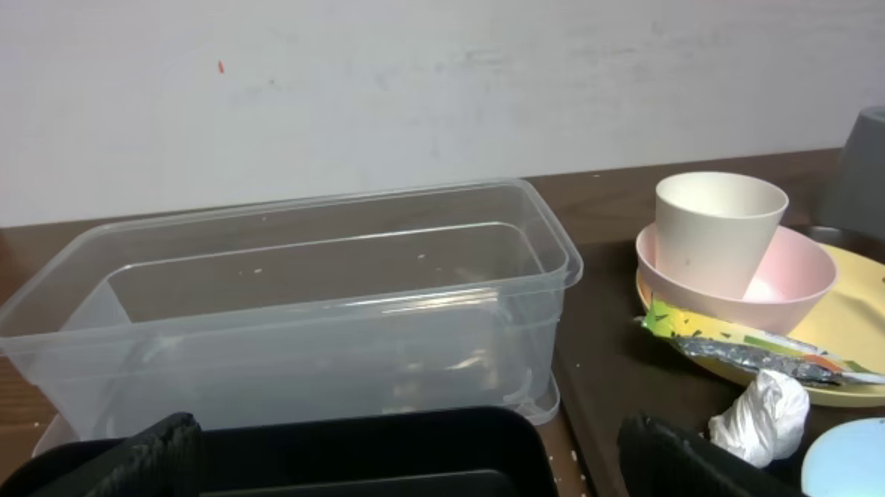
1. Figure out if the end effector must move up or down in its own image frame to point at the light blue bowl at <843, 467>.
Down
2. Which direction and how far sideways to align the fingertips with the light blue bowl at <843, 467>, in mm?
Right: 201 millimetres
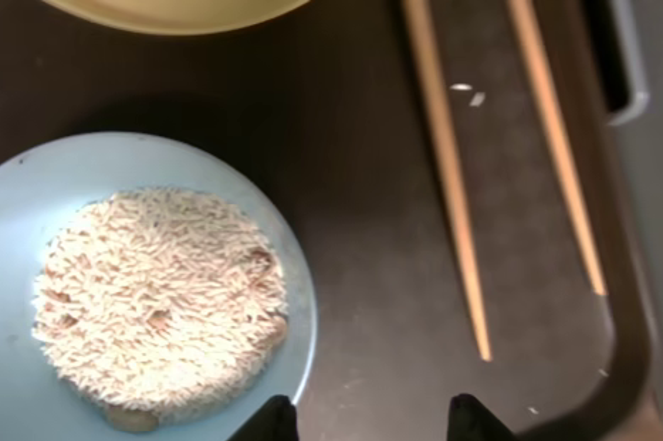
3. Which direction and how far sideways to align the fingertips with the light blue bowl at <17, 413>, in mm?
Left: 119 millimetres
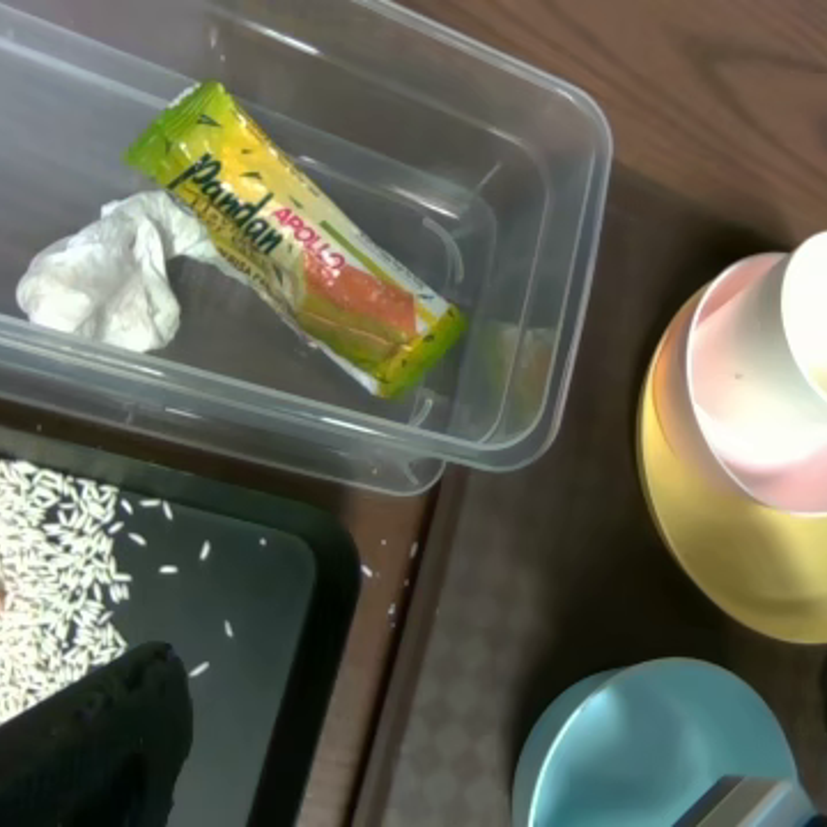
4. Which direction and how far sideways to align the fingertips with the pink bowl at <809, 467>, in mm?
Right: 147 millimetres
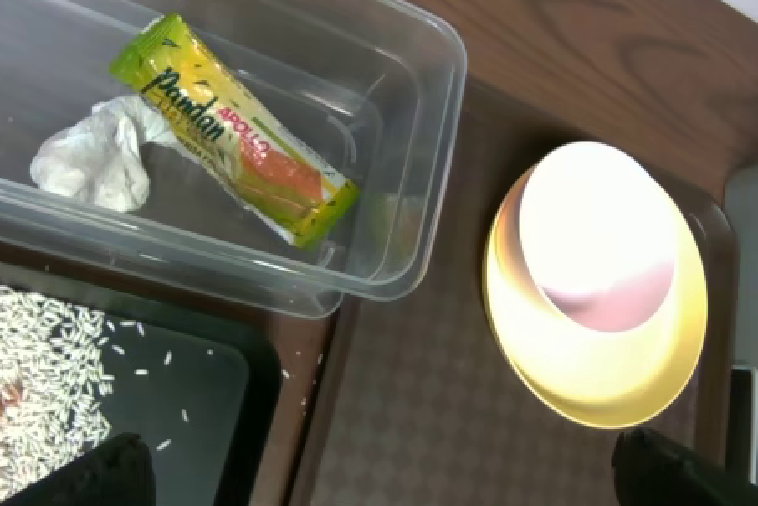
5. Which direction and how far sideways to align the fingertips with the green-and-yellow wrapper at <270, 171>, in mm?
Left: 60 millimetres
